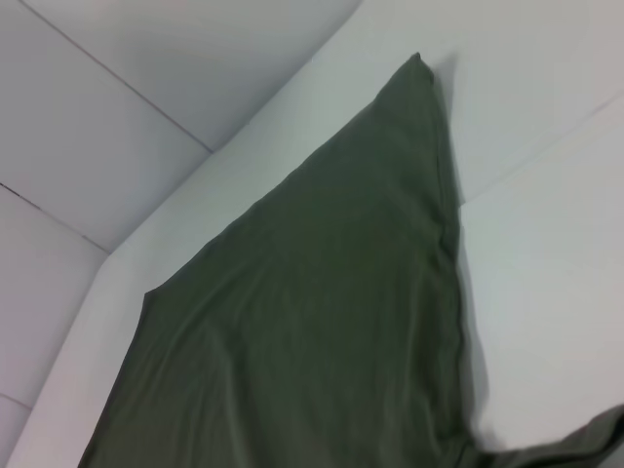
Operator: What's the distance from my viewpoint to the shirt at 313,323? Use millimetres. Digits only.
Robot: 458
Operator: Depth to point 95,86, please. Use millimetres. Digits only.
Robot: 1000
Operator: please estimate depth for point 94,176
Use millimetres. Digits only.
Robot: 1134
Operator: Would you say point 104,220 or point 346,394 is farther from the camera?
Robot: point 104,220
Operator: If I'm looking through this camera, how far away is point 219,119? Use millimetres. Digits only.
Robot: 1032
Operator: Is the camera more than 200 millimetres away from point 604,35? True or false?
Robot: True.
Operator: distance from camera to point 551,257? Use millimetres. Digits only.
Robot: 318
